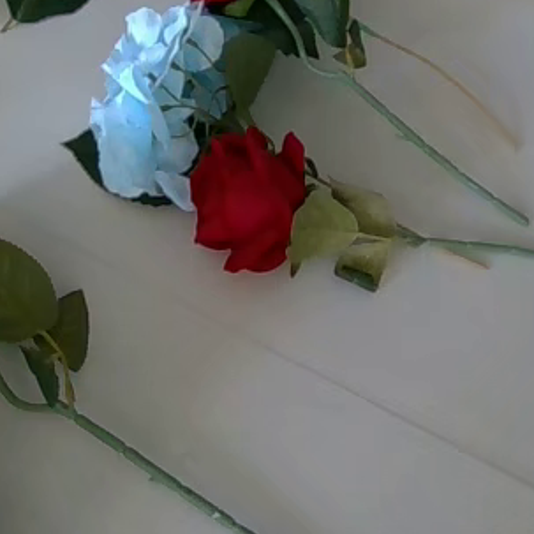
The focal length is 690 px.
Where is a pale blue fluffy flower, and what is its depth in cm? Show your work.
Position in the image: (141, 131)
Edges: (130, 196), (189, 8)
Size in pixels = √((189 - 130)² + (196 - 8)²) = 197 px
Real size ≈ 11.8 cm
Depth = focal length × real size / size in pixels = 690 × 11.8 / 197 = 41.3 cm
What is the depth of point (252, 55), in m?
0.445
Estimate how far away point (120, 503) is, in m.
0.349
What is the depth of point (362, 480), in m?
0.378
